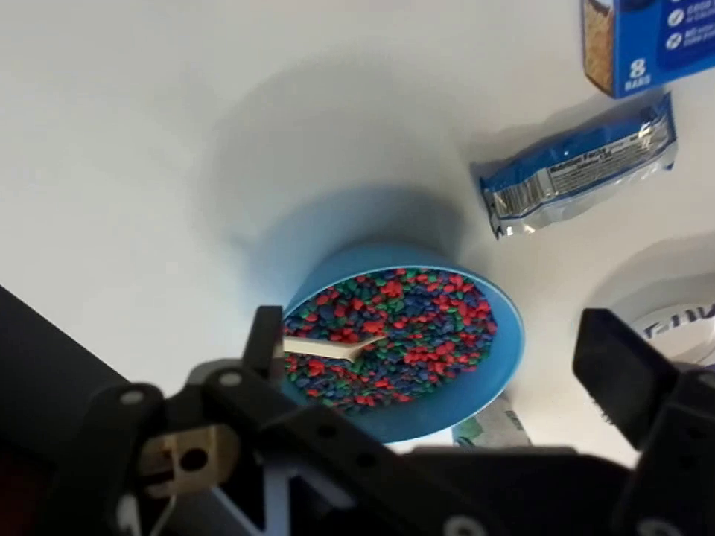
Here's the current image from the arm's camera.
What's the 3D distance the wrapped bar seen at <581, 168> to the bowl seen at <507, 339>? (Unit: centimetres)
Going straight from the wrapped bar seen at <581, 168> to the bowl seen at <507, 339> covers 11.9 centimeters.
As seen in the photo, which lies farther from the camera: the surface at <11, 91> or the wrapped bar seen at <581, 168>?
Of the surface at <11, 91> and the wrapped bar seen at <581, 168>, the more distant from the viewpoint is the wrapped bar seen at <581, 168>.
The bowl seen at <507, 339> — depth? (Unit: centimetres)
The distance from the camera to the bowl seen at <507, 339> comes out to 37.6 centimeters.
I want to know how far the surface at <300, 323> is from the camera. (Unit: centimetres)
From the lens, the surface at <300, 323> is about 36.5 centimeters away.
